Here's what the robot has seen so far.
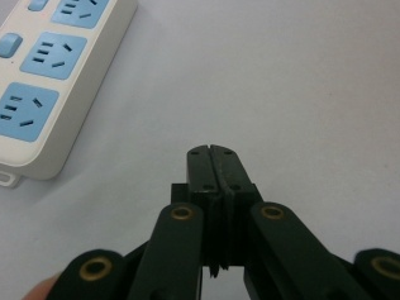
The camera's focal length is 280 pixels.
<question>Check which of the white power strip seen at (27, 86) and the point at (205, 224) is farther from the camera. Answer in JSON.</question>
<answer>{"answer": "white power strip seen at (27, 86)"}</answer>
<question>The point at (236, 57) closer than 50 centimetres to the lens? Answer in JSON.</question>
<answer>{"answer": true}</answer>
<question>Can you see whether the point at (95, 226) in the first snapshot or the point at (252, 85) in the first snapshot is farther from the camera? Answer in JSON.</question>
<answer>{"answer": "point at (252, 85) in the first snapshot"}</answer>
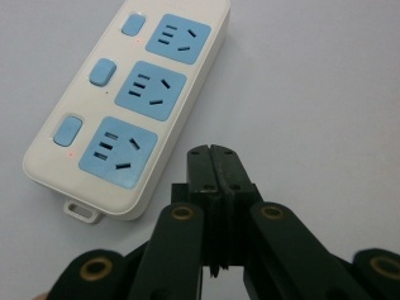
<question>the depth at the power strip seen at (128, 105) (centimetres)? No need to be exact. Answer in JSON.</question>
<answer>{"answer_cm": 16}</answer>
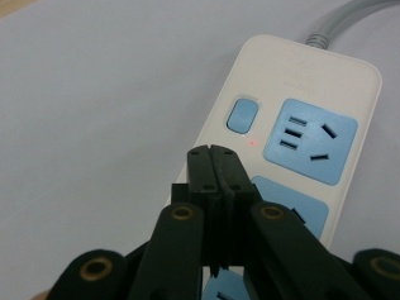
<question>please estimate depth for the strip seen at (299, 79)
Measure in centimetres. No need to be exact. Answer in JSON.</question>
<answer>{"answer_cm": 14}</answer>
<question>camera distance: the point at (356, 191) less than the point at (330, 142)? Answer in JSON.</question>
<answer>{"answer": false}</answer>
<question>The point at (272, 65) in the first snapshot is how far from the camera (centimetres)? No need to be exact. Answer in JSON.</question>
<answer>{"answer_cm": 20}</answer>
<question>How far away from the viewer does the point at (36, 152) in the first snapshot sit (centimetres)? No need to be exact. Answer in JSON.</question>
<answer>{"answer_cm": 14}</answer>
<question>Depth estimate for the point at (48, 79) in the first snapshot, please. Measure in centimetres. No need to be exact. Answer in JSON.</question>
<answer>{"answer_cm": 16}</answer>
